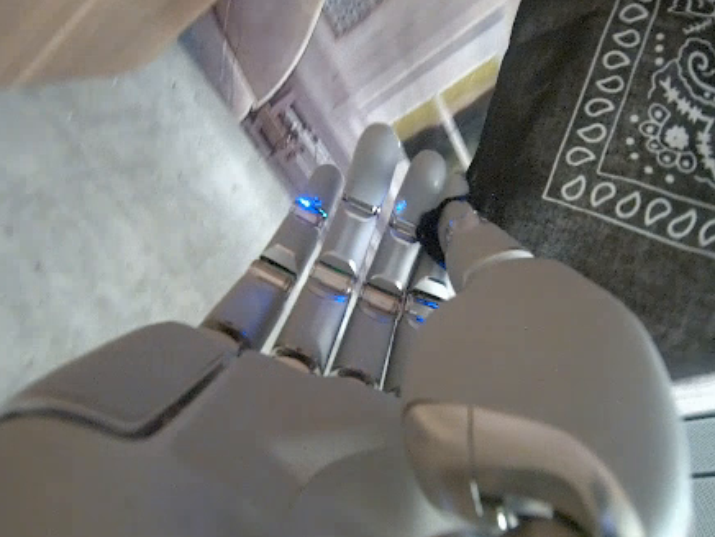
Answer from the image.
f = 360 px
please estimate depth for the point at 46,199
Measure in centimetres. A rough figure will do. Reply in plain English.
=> Somewhere near 43 cm.
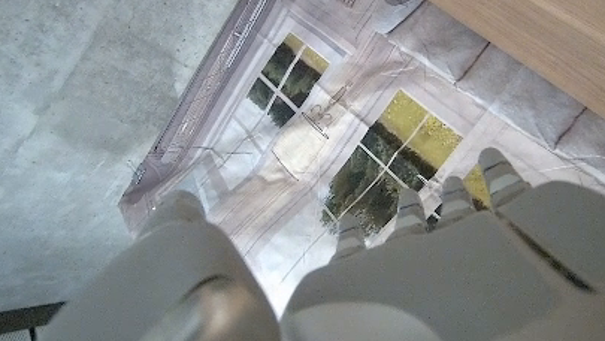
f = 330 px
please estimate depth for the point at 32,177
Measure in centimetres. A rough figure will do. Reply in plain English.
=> Somewhere near 106 cm.
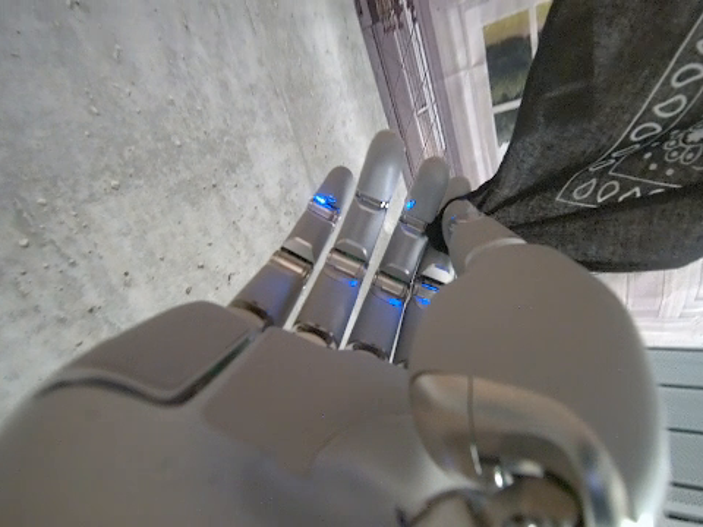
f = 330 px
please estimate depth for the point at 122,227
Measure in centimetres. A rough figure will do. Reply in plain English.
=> Somewhere near 35 cm.
